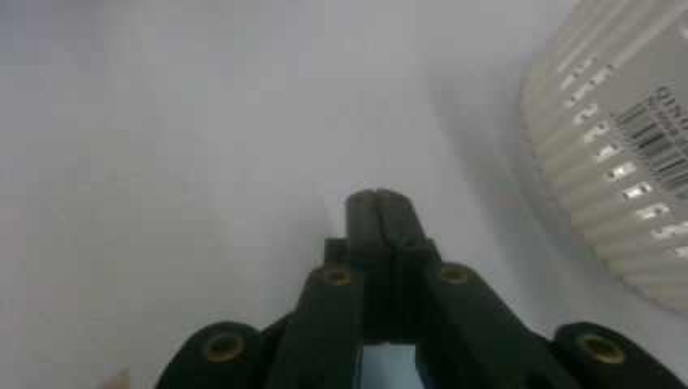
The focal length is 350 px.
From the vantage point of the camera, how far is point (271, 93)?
6.30 inches

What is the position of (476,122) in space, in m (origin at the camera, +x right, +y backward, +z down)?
(0.065, -0.173, -0.035)

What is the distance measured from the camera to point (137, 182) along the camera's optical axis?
136mm

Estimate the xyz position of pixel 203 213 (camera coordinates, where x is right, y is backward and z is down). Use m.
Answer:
(-0.054, -0.135, 0.007)

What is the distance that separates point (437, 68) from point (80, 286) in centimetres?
17.9

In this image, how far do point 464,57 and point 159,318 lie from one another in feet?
0.607

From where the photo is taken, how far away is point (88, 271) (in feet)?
0.399

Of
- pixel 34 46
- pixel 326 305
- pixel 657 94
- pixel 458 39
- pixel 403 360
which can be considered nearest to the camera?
pixel 326 305

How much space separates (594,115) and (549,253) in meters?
0.061

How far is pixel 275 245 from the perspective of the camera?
135 mm

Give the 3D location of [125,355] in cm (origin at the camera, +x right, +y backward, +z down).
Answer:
(-7.1, -11.4, 5.3)

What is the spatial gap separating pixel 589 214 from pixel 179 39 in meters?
0.194

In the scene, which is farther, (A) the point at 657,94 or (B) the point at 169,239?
(B) the point at 169,239

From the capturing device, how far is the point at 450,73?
7.15 inches

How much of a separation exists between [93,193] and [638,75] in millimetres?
187

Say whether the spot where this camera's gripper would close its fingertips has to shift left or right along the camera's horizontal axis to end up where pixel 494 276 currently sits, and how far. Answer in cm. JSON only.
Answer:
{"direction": "right", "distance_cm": 5.3}

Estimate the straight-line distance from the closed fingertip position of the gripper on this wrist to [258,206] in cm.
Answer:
5.1

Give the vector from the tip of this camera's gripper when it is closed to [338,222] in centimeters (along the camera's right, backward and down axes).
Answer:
(-1.1, -3.0, 0.5)

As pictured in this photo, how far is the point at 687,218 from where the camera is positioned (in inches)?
4.32

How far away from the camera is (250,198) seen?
141mm

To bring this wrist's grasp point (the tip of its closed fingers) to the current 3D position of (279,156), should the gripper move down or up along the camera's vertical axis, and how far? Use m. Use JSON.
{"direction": "up", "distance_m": 0.023}

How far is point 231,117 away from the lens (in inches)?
6.00

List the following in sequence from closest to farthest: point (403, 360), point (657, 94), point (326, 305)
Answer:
point (326, 305) < point (657, 94) < point (403, 360)

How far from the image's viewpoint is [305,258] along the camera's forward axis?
0.135 meters

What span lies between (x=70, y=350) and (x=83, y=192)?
0.055 metres

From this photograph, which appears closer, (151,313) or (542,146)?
(151,313)

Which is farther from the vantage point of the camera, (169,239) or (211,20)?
(211,20)
